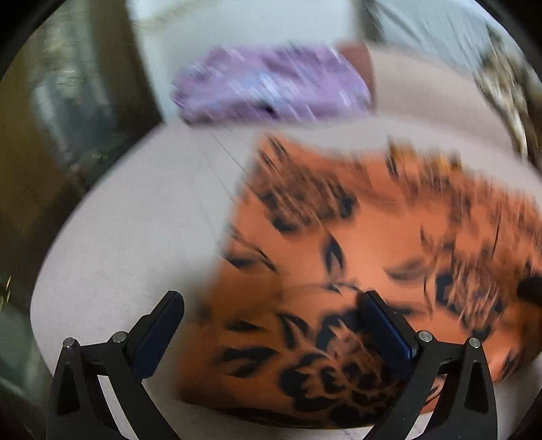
farther from viewpoint point (255, 373) vs point (285, 266):
point (285, 266)
farther from viewpoint point (103, 227) vs point (397, 328):
point (103, 227)
farther from viewpoint point (323, 387) vs point (336, 109):
point (336, 109)
measured distance point (426, 205) to point (323, 387):
15.6 cm
point (426, 205) depth value:
13.8 cm
